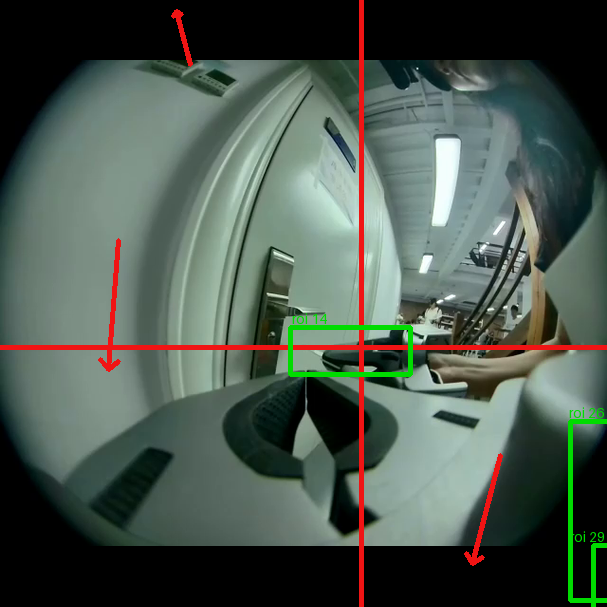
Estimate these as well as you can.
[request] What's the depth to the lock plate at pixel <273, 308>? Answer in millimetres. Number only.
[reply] 306
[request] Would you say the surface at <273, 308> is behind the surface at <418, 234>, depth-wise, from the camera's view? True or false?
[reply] false
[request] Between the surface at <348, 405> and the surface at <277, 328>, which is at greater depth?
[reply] surface at <277, 328>
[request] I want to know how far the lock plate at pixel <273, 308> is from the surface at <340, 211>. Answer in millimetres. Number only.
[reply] 462
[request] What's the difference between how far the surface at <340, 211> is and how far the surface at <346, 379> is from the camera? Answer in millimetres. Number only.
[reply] 407
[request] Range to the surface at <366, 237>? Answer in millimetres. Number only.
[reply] 750
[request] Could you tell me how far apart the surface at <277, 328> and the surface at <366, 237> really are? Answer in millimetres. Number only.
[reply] 742
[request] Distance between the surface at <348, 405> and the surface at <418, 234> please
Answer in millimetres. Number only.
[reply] 3053
